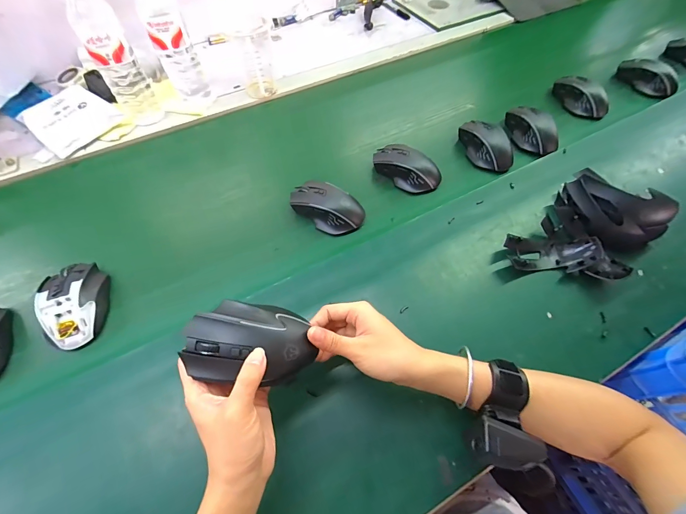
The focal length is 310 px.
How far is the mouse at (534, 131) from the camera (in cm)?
56.7
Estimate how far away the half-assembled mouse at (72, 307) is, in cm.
40.2
